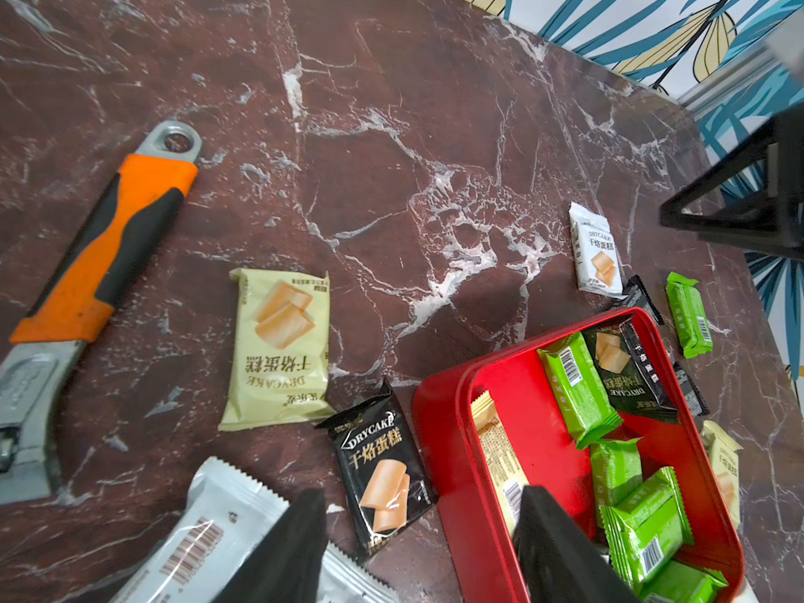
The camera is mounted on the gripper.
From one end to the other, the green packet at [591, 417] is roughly 3.0 in.
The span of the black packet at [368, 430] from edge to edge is 1.7 in.
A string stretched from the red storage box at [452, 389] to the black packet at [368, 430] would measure 1.9 in.
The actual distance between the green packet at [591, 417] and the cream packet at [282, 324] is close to 8.9 in.
